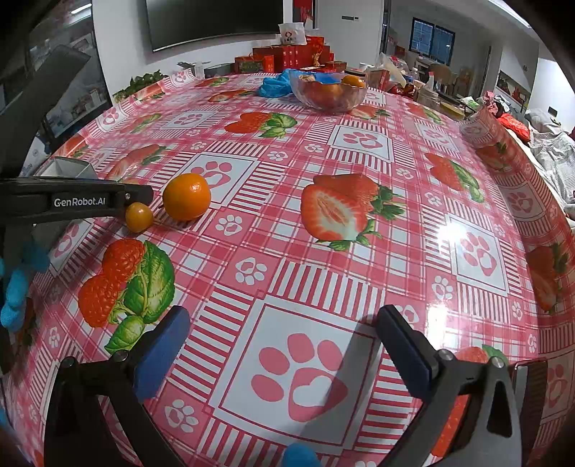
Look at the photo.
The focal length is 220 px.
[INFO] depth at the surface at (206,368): 0.097 metres
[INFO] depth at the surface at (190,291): 0.123 metres
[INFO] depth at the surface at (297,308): 0.117 metres
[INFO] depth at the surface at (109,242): 0.145 metres
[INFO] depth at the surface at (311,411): 0.084 metres
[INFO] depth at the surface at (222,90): 0.382 metres
